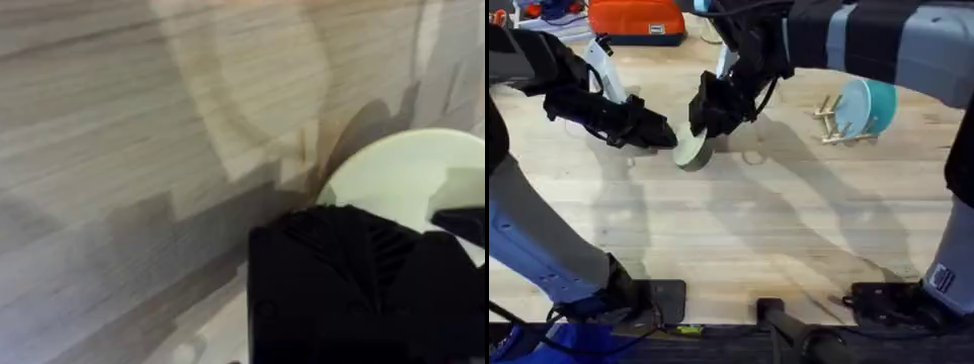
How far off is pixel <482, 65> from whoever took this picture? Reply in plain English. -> Along the camera's viewing axis, pixel <482, 65> is 34.4 cm out.
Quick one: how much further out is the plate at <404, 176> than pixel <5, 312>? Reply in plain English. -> The range offset of the plate at <404, 176> beyond pixel <5, 312> is 10.4 cm.
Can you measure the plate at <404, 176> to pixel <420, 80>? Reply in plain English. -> The actual distance between the plate at <404, 176> and pixel <420, 80> is close to 8.6 cm.
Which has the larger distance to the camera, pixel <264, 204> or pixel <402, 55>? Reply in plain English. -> Of pixel <264, 204> and pixel <402, 55>, the more distant from the viewpoint is pixel <402, 55>.
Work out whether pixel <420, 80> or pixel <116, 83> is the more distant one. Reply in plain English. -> Between pixel <420, 80> and pixel <116, 83>, the more distant from the lens is pixel <420, 80>.
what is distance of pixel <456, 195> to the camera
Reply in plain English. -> Pixel <456, 195> has a depth from the camera of 20.9 cm.
